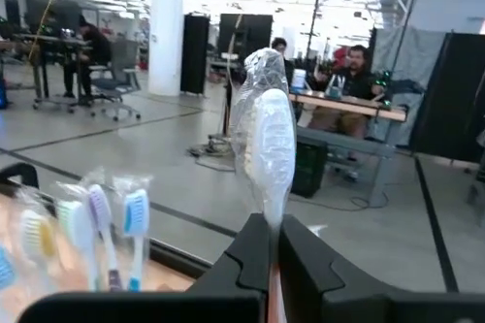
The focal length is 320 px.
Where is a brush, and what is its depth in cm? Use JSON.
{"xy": [97, 197], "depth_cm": 19.8}
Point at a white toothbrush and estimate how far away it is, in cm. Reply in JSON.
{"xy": [36, 235], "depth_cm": 17.8}
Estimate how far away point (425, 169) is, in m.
4.22
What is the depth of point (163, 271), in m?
0.43
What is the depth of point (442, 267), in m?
2.08
